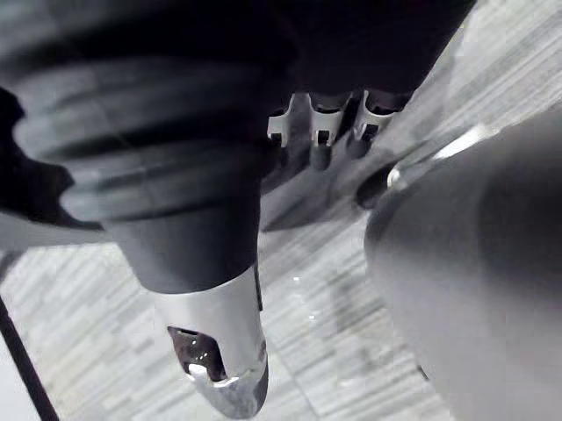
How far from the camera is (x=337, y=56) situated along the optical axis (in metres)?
0.07

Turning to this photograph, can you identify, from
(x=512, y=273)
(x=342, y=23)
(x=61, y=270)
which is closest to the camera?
(x=342, y=23)

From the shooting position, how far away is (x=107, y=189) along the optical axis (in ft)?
0.17

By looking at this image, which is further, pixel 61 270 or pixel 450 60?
pixel 61 270

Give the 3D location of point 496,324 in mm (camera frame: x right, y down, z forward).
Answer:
(82, 39, 97)

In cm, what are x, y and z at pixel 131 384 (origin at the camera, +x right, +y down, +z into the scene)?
(-47.7, 54.7, 87.0)

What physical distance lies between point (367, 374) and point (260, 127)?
2.048 ft

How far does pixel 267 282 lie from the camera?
0.65m

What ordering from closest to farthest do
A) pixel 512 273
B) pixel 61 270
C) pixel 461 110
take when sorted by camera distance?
pixel 512 273 < pixel 461 110 < pixel 61 270

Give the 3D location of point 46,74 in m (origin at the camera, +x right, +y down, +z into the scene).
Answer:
(-0.037, -0.023, 0.041)

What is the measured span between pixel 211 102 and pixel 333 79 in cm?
4.9

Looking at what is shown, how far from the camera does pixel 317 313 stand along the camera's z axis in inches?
23.52

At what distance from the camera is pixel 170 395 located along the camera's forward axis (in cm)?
79.7

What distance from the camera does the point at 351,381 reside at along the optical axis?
0.56 m

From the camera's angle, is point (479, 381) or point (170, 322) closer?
point (170, 322)

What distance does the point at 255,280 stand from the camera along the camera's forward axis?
0.08 meters

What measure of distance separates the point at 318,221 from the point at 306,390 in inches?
15.49

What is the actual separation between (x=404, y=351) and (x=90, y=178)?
0.62m

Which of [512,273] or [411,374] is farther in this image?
[411,374]

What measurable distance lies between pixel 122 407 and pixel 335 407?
0.76 metres

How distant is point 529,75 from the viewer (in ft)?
1.51

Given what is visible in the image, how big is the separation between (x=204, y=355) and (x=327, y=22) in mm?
93

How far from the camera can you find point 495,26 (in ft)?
1.58
